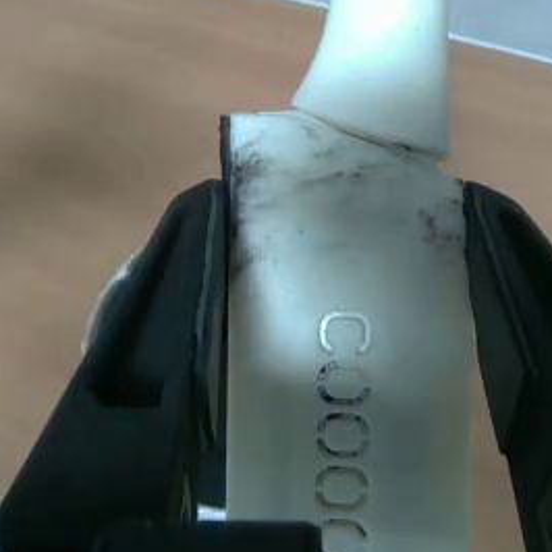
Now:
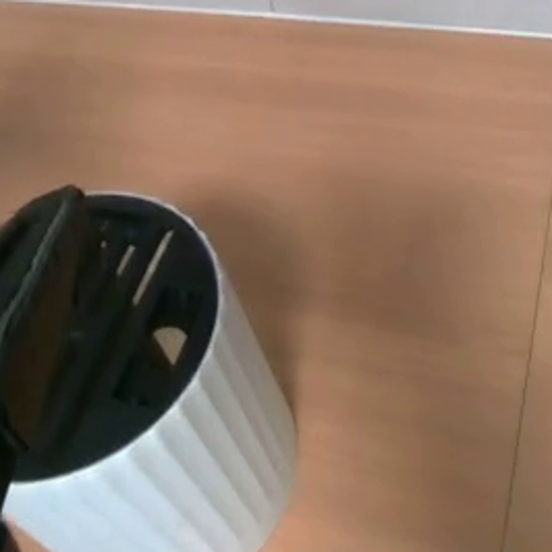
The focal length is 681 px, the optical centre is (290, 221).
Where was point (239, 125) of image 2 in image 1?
hidden
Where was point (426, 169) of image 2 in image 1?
out of view
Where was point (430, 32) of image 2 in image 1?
out of view
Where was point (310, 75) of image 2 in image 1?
[461, 100]
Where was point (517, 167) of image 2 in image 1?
out of view
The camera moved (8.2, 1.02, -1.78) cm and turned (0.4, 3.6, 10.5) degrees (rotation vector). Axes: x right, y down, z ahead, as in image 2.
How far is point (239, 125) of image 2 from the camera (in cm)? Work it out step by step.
In image 1: hidden, so can't triangulate
Depth by eye: about 69.0 cm
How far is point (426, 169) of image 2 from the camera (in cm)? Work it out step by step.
In image 1: out of view, so can't triangulate
Depth by eye: about 61.6 cm
